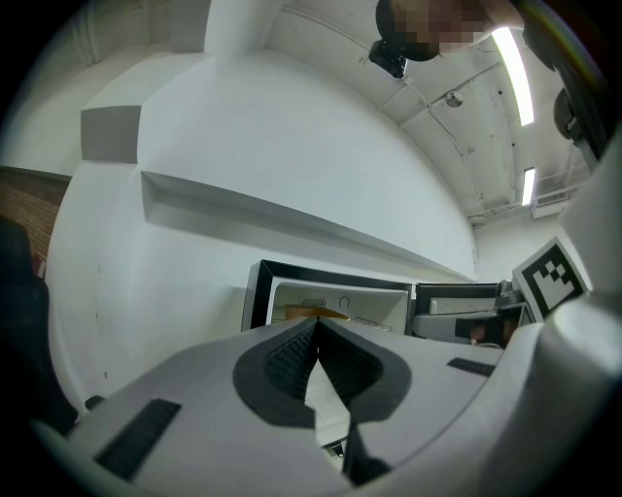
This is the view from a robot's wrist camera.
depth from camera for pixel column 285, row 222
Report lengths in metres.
Close to 0.685 metres.

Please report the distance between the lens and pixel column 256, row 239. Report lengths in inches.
Approximately 24.2 inches.

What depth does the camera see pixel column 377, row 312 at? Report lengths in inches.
I'd estimate 16.9 inches.

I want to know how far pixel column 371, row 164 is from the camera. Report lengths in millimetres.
Pixel column 371, row 164 sits about 843 millimetres away.

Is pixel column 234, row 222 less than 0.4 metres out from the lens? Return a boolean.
False

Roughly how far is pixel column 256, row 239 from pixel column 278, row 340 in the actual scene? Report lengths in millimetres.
Straight line: 595 millimetres.

